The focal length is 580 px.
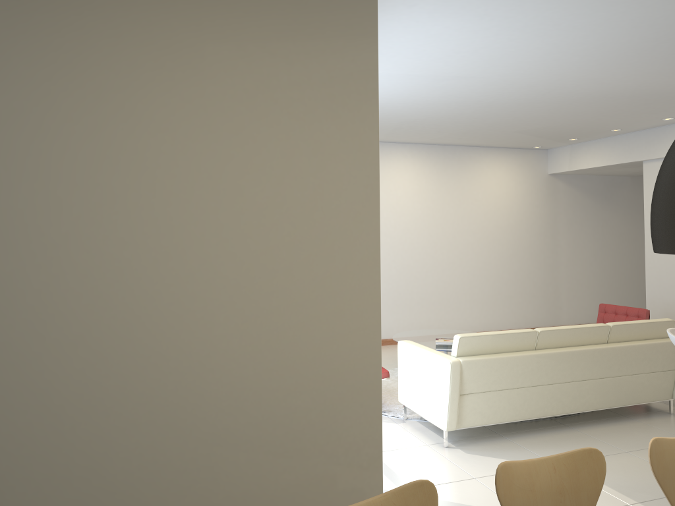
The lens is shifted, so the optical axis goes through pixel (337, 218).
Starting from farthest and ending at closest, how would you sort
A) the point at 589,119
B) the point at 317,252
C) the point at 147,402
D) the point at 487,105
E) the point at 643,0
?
1. the point at 589,119
2. the point at 487,105
3. the point at 643,0
4. the point at 317,252
5. the point at 147,402

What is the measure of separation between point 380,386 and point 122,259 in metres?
1.31

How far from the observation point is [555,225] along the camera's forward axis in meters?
10.3

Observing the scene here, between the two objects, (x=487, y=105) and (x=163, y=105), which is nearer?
(x=163, y=105)

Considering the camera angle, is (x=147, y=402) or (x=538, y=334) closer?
(x=147, y=402)

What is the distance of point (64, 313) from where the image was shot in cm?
232

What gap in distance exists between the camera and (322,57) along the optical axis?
8.90 feet

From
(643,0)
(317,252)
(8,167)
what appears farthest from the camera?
(643,0)

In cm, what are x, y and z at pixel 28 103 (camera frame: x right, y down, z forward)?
(-122, -46, 230)

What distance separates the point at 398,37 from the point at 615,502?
137 inches

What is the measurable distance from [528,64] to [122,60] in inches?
145

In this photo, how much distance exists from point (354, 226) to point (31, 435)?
5.19ft

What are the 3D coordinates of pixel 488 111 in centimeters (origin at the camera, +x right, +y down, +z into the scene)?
(180, -128, 692)

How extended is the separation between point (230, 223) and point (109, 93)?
73 cm

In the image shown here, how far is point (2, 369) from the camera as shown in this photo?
2.25 metres

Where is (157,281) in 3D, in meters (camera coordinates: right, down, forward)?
(-0.75, 0.26, 2.44)

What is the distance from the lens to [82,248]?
7.71 ft

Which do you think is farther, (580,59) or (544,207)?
(544,207)

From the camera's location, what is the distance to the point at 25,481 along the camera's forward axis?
7.42 feet

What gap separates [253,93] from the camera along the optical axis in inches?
102

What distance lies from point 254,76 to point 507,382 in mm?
3498

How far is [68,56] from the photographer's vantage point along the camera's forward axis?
7.72 ft

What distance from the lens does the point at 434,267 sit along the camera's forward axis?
31.0ft
